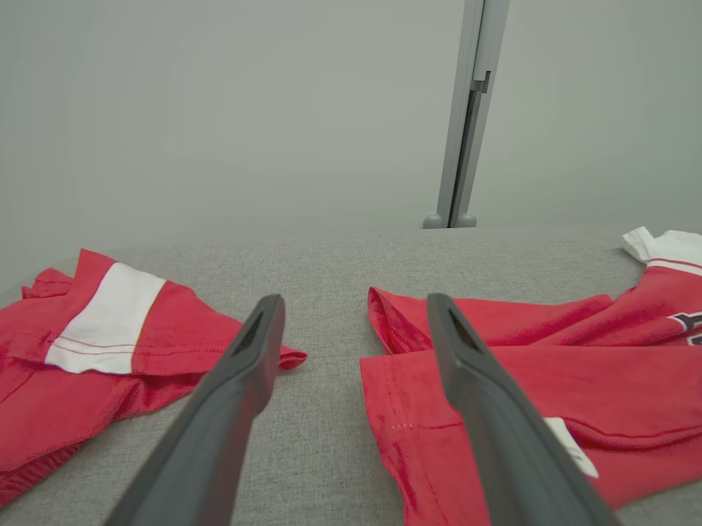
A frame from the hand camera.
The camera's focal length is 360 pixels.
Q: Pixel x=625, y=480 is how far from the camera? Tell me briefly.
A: The distance between the lens and pixel x=625, y=480 is 145 mm.
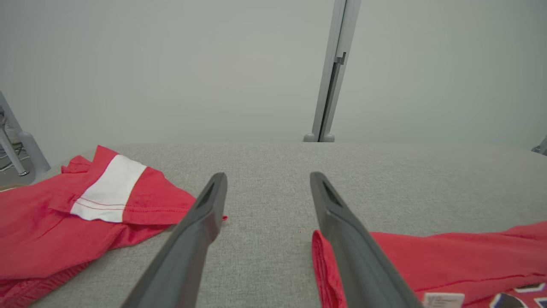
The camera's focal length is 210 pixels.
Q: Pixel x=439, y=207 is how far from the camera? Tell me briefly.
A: The distance between the lens and pixel x=439, y=207 is 261 mm.
